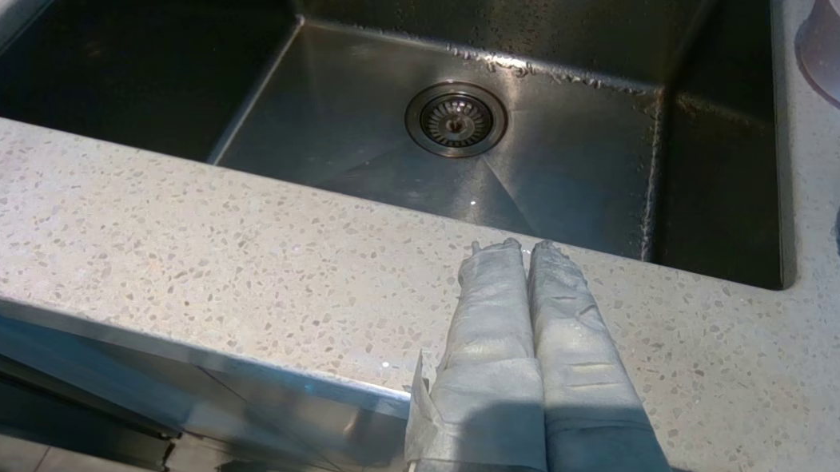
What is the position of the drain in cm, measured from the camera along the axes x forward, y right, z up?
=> (60.3, -2.1, 20.7)
